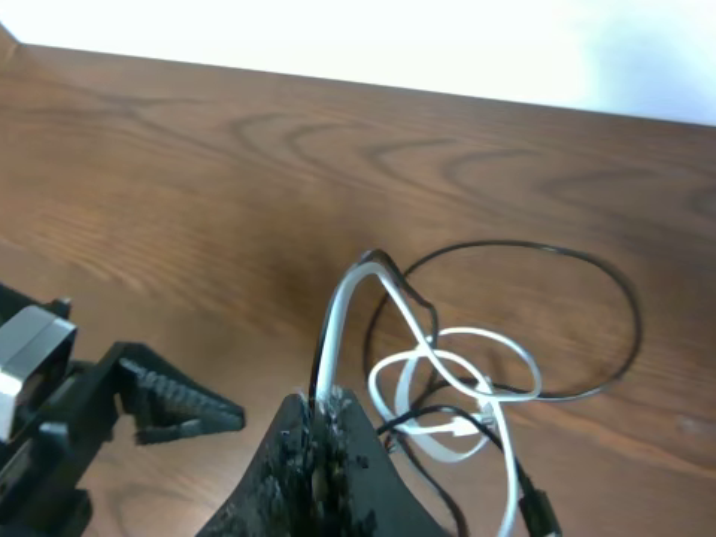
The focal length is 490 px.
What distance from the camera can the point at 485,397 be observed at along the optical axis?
0.47 metres

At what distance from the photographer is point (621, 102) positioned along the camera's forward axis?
0.54m

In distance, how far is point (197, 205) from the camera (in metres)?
0.61

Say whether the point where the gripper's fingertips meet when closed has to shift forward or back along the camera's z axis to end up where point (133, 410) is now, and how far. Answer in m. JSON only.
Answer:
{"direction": "forward", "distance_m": 0.181}

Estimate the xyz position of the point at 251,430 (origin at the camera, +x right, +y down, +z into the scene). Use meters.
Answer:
(-0.110, 0.167, 0.491)

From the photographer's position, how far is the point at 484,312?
0.50m

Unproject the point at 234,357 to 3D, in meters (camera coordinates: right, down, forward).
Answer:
(-0.136, 0.098, 0.523)

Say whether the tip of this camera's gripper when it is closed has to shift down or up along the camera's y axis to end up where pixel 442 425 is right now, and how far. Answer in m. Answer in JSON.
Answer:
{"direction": "down", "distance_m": 0.113}

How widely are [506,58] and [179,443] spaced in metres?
0.54

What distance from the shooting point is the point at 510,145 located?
564mm

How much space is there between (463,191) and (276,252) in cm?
22.2

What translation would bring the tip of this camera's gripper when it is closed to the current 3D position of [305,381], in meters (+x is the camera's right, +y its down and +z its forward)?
(-0.046, 0.082, 0.406)

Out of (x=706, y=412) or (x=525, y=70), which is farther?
(x=525, y=70)

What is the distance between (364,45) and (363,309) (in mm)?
312

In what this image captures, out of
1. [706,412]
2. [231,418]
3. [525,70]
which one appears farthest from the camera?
[525,70]

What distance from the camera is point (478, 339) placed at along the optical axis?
491 mm

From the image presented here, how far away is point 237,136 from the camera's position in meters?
0.64

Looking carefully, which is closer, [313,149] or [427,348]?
[427,348]

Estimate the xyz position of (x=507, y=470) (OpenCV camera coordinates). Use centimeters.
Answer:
(13.1, 17.9, 44.3)

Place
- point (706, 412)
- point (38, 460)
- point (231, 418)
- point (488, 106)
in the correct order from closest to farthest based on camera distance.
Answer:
point (38, 460), point (231, 418), point (706, 412), point (488, 106)

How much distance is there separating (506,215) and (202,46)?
0.48m

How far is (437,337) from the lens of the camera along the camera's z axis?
497 millimetres

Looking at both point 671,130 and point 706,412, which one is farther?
point 671,130

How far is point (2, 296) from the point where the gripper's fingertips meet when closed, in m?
0.19

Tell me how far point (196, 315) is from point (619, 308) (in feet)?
1.44

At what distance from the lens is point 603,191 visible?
52.7 centimetres

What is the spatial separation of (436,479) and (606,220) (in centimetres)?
30.8
